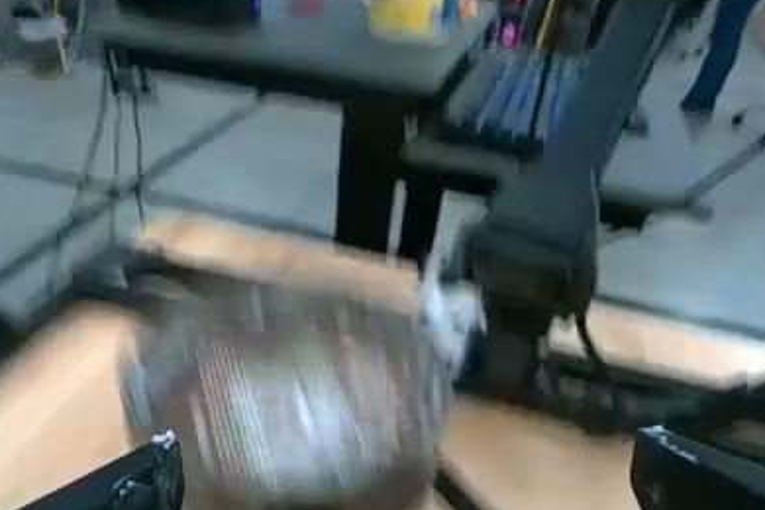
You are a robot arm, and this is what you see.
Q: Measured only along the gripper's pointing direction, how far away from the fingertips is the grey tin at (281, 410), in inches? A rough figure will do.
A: 1
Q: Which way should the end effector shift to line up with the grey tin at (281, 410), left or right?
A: left
